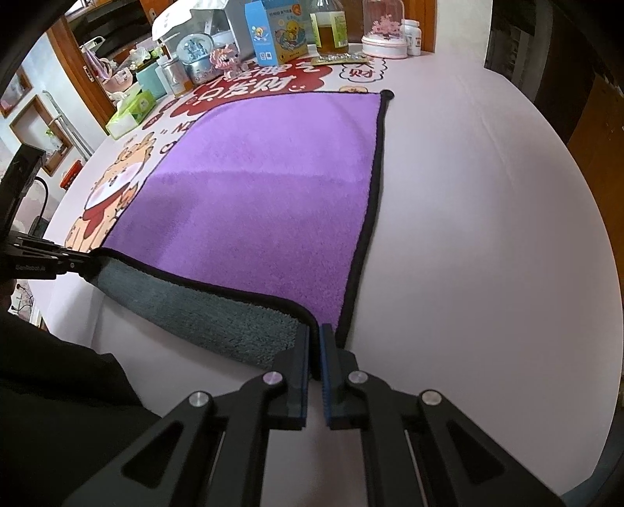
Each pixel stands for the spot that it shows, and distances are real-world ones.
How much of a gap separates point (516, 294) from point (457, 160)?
144 millimetres

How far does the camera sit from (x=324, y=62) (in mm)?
341

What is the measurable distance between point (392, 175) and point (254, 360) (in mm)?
184

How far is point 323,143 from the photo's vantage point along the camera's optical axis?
0.711 feet

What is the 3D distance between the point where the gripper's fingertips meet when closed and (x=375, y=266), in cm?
6.5

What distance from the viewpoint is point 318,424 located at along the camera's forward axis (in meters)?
0.12

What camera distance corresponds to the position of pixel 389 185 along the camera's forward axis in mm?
188

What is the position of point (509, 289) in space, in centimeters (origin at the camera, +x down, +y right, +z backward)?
(1.6, 15.1, -13.6)

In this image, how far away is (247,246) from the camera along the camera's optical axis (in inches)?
6.99

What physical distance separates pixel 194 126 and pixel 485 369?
0.45 metres

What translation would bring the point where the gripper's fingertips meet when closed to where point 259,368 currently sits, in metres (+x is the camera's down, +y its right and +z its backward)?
(0.026, -0.034, -0.007)

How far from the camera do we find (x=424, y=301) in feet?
0.48

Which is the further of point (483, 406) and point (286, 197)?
point (286, 197)

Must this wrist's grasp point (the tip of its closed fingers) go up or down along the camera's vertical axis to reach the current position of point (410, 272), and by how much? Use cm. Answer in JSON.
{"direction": "up", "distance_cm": 3.3}

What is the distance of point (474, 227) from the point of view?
0.16 metres

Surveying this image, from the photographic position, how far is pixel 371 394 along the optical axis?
0.07m

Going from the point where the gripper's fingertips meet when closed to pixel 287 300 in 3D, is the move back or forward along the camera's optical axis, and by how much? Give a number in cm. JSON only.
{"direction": "forward", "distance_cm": 2.3}

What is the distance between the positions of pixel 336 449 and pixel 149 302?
0.18 metres

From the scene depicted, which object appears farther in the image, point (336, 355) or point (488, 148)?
point (488, 148)

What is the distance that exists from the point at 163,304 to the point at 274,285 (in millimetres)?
92

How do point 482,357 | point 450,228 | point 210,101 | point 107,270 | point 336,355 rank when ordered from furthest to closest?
1. point 210,101
2. point 107,270
3. point 450,228
4. point 482,357
5. point 336,355

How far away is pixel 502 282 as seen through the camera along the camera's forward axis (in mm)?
140

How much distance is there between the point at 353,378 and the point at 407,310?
0.281ft

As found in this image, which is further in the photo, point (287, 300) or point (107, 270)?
point (107, 270)

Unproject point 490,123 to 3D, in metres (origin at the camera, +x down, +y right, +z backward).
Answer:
(-0.206, 0.253, -0.221)

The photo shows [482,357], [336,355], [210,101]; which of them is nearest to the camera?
[336,355]

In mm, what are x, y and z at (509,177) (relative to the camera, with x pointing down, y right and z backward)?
(-98, 212, -178)
